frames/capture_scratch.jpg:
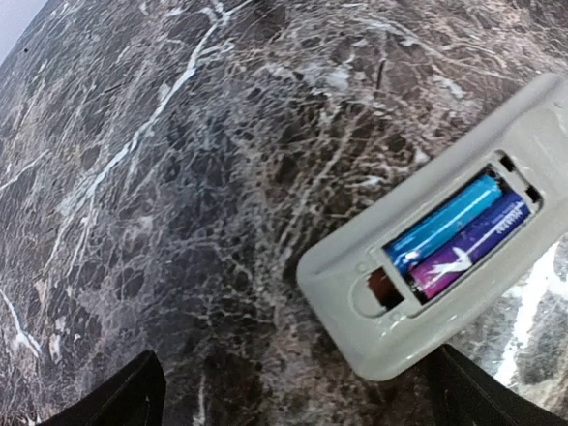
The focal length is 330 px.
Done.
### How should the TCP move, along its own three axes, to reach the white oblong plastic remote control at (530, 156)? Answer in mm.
right: 74, then up: 63, then forward: 22

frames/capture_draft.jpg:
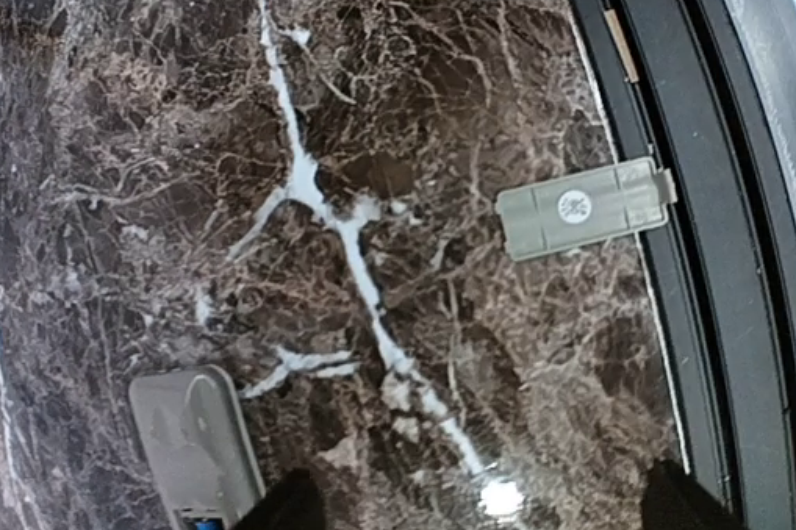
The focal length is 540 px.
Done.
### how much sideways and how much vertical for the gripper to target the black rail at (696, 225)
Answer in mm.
right: 75, then up: 11

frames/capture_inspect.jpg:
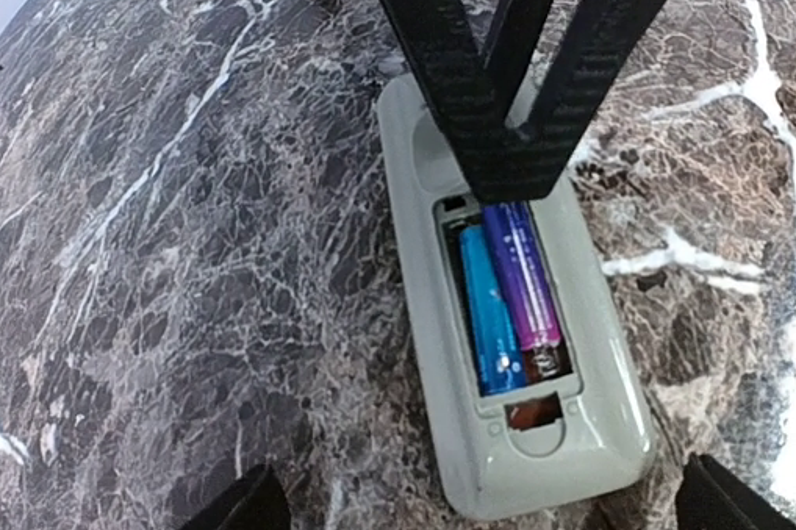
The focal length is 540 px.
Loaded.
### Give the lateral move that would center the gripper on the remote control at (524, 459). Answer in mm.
right: 9

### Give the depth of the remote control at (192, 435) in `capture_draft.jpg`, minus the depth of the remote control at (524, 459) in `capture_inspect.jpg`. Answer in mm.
64

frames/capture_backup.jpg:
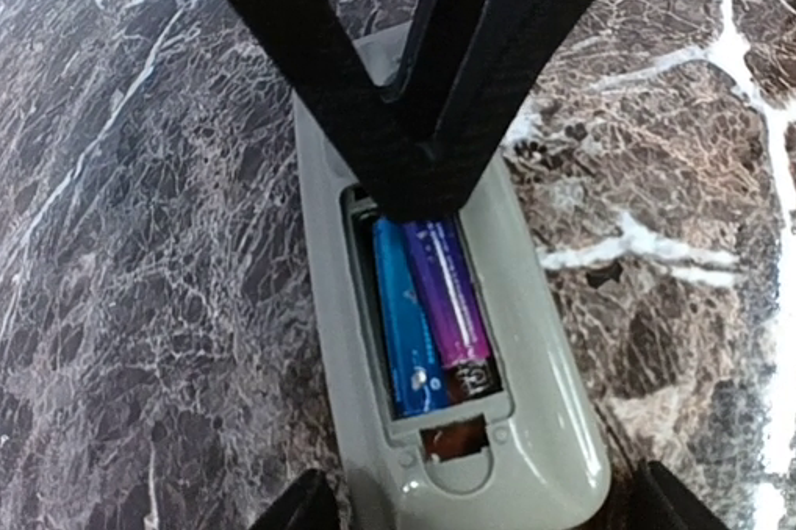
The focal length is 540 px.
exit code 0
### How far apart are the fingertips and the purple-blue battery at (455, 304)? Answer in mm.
37

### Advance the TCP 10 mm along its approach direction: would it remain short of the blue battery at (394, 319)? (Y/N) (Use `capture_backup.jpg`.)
Y

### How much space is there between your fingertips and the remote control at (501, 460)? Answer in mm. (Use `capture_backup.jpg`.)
13

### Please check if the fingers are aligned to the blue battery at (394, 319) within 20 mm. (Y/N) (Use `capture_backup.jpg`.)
N

